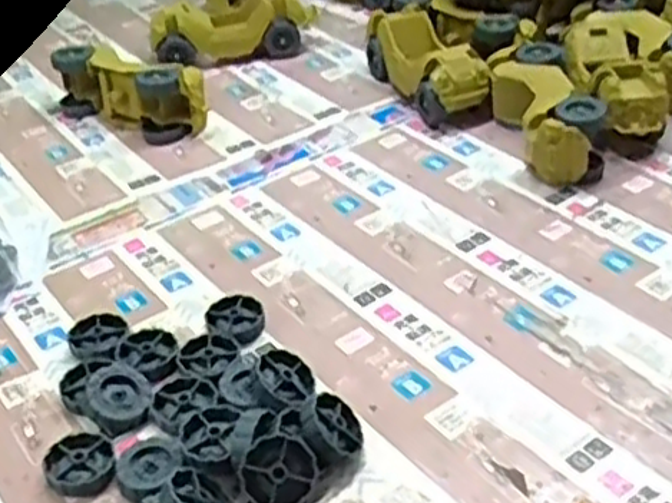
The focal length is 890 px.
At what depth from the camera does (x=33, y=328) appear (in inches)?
23.92

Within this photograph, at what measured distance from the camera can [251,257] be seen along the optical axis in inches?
25.99

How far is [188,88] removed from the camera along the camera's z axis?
2.613ft

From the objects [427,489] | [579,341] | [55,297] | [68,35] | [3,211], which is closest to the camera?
[427,489]

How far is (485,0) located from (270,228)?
32.5 centimetres

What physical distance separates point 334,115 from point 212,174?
0.442 feet

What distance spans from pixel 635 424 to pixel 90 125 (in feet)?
1.891

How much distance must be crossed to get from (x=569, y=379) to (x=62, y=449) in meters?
0.301

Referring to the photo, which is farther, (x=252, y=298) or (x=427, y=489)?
(x=252, y=298)

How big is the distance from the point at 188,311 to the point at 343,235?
5.36 inches

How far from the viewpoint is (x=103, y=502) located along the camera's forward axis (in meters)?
0.481

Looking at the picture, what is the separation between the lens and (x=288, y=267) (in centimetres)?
64.1

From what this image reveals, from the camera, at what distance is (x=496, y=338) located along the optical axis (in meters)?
0.568

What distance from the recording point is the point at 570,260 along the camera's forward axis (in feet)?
2.047

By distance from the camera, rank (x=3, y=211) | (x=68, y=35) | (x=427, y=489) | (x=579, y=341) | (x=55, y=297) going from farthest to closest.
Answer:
(x=68, y=35) → (x=3, y=211) → (x=55, y=297) → (x=579, y=341) → (x=427, y=489)

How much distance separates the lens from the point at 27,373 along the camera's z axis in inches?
22.40

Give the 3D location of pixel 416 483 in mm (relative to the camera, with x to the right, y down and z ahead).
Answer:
(44, 127, 480)

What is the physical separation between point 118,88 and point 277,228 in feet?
0.821

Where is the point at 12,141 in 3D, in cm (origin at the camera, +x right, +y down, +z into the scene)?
(-30.3, -10.3, 83.2)

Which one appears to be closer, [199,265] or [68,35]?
[199,265]

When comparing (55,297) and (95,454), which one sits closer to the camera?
(95,454)

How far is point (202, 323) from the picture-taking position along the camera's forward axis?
0.589 meters

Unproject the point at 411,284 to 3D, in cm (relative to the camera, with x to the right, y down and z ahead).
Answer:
(5.3, 2.3, 61.7)
